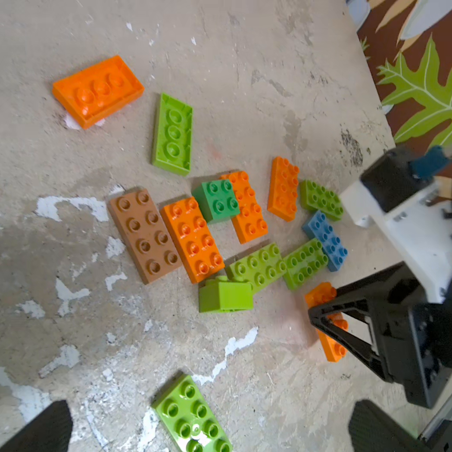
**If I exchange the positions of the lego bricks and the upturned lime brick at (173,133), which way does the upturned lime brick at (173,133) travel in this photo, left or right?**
right

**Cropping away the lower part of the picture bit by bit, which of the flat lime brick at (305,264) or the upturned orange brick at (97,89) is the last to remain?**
the upturned orange brick

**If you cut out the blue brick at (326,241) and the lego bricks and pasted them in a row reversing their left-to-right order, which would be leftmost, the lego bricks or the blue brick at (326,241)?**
the blue brick

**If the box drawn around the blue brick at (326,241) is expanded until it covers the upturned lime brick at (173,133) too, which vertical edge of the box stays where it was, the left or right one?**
right

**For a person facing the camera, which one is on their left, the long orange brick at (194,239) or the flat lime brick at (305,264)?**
the flat lime brick

